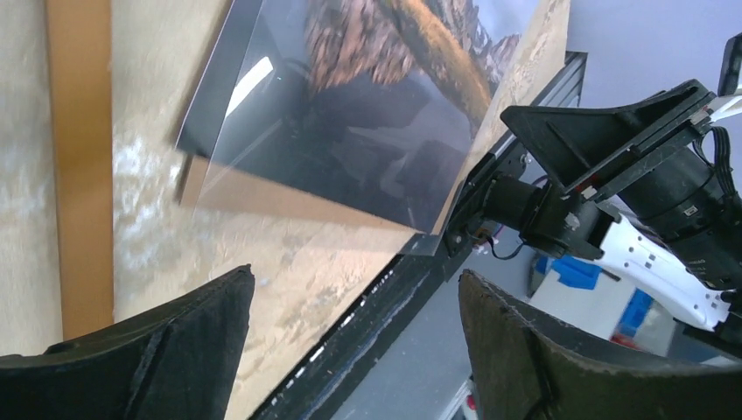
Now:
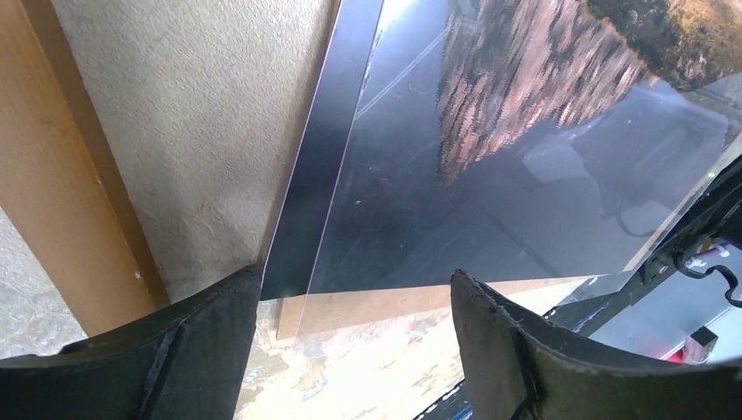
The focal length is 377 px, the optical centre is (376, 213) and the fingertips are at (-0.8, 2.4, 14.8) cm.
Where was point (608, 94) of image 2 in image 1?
[398, 70]
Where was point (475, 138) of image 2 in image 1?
[325, 69]
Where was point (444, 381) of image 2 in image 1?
[310, 328]
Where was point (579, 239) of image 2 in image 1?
[398, 186]
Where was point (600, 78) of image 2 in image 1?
[392, 57]
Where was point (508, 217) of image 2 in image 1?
[349, 144]
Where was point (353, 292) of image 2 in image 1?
[243, 174]
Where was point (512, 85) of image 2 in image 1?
[344, 39]
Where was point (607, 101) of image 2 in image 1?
[398, 75]
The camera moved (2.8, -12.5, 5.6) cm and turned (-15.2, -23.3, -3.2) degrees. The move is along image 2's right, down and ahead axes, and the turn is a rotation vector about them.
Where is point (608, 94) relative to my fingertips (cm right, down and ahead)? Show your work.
Match in image 1: (398, 70)
Lens distortion: small
Without the rotation = (398, 70) rotated by (15.2, 23.3, 3.2) degrees = (600, -86)
Parallax in y = -86 - 94 = -180 px
Pixels from centre = -86 - 213 = -299 px
Depth = (focal length × move down - pixels from centre × move ahead) / parallax = (377 × (-12.5) - (-299) × 5.6) / (-180) = (-4712.5 - (-1674.4)) / (-180) = -3038.1 / (-180) = 16.9 cm
Right of the camera = (x - centre x) × depth / focal length = (608 - 376) × 16.9 / 377 = 10.4 cm
Down from the camera = (y - centre y) × depth / focal length = (94 - 213) × 16.9 / 377 = -5.3 cm
From the fingertips = (right, down, depth) - fingertips = (10.4, -5.3, 16.9) - (-0.8, 2.4, 14.8) = (11.2, -7.7, 2.1) cm
Would the fingertips close on that exact spot? no
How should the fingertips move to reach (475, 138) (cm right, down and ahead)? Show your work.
Match in image 1: (325, 69)
Lens distortion: small
Without the rotation = (325, 69) rotated by (15.2, 23.3, 3.2) degrees = (500, -70)
Parallax in y = -70 - 138 = -208 px
Pixels from centre = -70 - 213 = -283 px
Depth = (focal length × move down - pixels from centre × move ahead) / parallax = (377 × (-12.5) - (-283) × 5.6) / (-208) = (-4712.5 - (-1584.8)) / (-208) = -3127.7 / (-208) = 15.0 cm
Right of the camera = (x - centre x) × depth / focal length = (475 - 376) × 15.0 / 377 = 3.9 cm
Down from the camera = (y - centre y) × depth / focal length = (138 - 213) × 15.0 / 377 = -3.0 cm
From the fingertips = (right, down, depth) - fingertips = (3.9, -3.0, 15.0) - (-0.8, 2.4, 14.8) = (4.7, -5.4, 0.2) cm
Would the fingertips close on that exact spot? no
